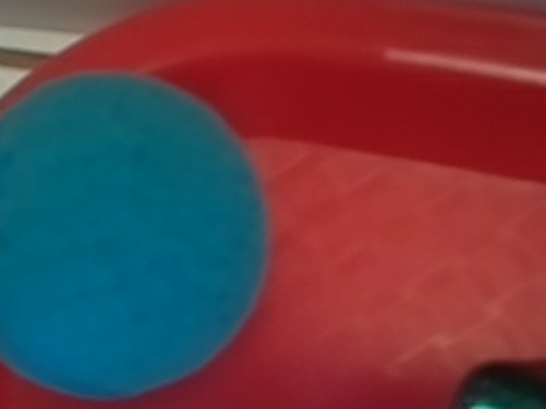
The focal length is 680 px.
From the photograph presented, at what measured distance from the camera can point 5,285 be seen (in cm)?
8.0

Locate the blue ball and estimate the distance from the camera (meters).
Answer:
(111, 239), 0.083 meters

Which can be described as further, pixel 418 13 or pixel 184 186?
pixel 418 13

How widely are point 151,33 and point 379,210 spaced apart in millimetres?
47

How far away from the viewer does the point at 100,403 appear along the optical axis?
4.12 inches

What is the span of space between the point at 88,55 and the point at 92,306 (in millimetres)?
48

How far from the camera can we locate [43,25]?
0.137m

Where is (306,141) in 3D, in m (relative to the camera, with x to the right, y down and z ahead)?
(0.006, -0.011, 0.116)

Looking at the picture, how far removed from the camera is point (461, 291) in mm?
106

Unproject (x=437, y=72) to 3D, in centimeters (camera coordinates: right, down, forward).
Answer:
(2.5, -2.0, 10.4)

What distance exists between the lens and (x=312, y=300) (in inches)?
4.20

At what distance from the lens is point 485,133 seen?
0.108 m

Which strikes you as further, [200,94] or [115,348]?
[200,94]

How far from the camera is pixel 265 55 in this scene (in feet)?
0.354

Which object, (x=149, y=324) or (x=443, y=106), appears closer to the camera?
(x=149, y=324)

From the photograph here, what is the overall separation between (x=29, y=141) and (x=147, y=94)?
17 mm

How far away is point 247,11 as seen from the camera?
0.364 feet

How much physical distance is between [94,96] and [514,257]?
0.067m
